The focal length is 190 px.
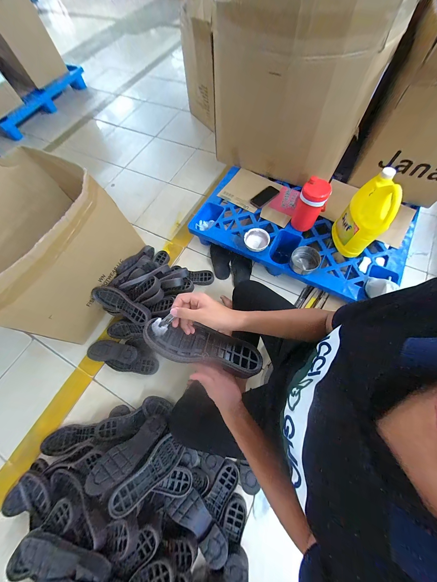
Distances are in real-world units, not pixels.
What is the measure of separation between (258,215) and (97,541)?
1.345 meters

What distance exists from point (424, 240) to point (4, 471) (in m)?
2.259

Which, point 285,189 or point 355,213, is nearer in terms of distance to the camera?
point 355,213

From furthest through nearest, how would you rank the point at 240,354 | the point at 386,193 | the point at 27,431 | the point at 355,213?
the point at 27,431 → the point at 355,213 → the point at 386,193 → the point at 240,354

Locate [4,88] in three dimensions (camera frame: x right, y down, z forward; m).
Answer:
(-1.752, -1.661, 1.581)

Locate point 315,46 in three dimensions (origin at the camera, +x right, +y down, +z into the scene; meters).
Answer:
(0.278, -0.702, 0.555)

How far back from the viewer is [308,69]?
668 mm

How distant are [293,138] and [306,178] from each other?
1.507 ft

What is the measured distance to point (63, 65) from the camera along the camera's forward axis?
1.718m

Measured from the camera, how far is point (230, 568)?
0.589 m

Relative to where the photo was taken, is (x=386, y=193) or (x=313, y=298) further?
(x=313, y=298)

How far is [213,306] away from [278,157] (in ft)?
4.839

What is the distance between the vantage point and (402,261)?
842 mm

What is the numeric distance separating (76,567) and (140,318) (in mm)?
684

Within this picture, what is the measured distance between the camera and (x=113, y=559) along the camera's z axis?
52.3 cm

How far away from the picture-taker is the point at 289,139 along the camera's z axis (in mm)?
1190

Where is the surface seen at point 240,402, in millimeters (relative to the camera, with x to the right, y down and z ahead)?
(45, 231, 401)

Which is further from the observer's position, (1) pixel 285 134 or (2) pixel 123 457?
(1) pixel 285 134

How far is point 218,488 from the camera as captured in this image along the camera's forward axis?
0.688 metres

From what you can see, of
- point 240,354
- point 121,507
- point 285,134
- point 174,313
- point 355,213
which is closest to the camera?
point 174,313

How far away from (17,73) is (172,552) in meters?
3.203

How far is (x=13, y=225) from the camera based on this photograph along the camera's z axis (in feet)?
2.825

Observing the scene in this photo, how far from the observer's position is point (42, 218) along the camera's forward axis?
3.055 ft
